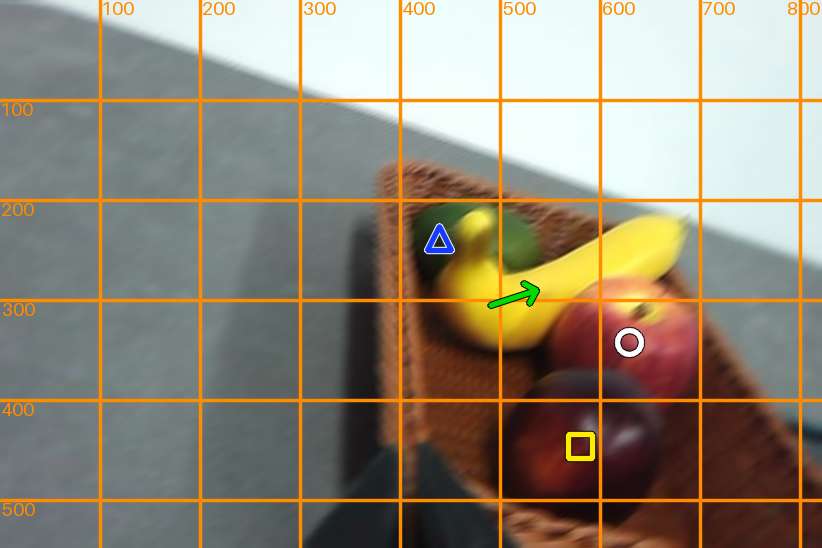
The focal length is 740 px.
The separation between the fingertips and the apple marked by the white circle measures 23.9 centimetres.
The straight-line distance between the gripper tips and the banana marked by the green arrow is 27.2 centimetres.
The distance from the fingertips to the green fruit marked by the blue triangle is 29.5 centimetres.
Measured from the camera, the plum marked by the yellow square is 27.8 centimetres away.
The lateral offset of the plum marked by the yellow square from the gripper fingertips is 6.3 centimetres to the right.
